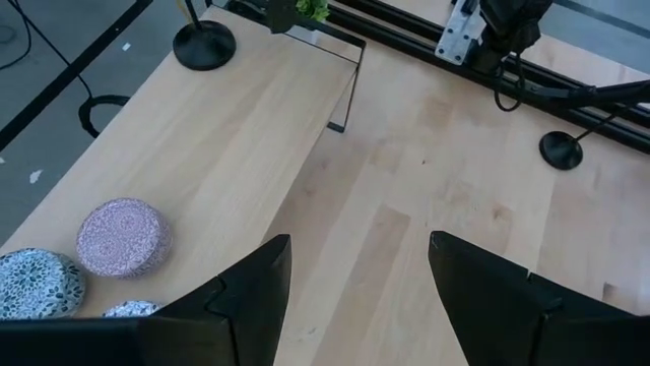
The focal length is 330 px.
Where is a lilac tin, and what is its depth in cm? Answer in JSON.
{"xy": [124, 236], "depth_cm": 25.0}
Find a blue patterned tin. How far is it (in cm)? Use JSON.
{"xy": [36, 285], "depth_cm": 23.3}
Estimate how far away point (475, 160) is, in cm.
51.7
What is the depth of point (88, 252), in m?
0.244
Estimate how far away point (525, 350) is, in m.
0.062
